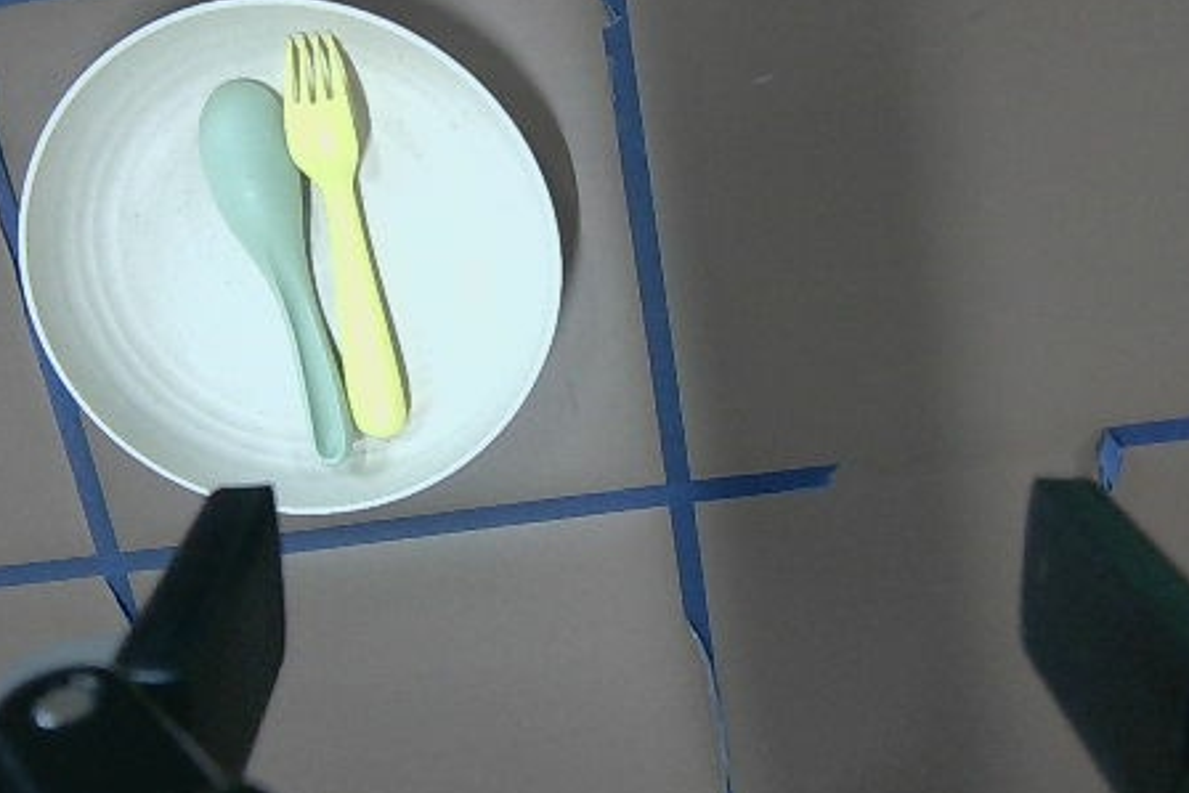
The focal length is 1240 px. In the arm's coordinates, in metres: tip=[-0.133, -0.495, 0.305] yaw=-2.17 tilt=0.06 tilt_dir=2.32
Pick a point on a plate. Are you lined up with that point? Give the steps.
Plate: pixel (460, 245)
Going straight down, the gripper lands at: (622, 99)
Offset right in the picture: about -0.061 m
Offset up in the picture: about -0.054 m
Picture right, in the arm's axes = (cos(yaw), sin(yaw)) = (cos(-2.17), sin(-2.17)) = (-0.564, -0.826)
Picture up, in the arm's axes = (-sin(yaw), cos(yaw)) = (0.826, -0.564)
Move = offset right * picture right + offset up * picture up = -0.061 * (-0.564, -0.826) + (-0.054) * (0.826, -0.564) = (-0.010, 0.081) m
Goal = tip + move = (-0.133, -0.495) + (-0.010, 0.081) = (-0.143, -0.414) m
Distance to move = sqrt((-0.010)^2 + 0.081^2) = 0.082 m
Lined up (within 0.02 m)? 0.082 >= 0.02, so no
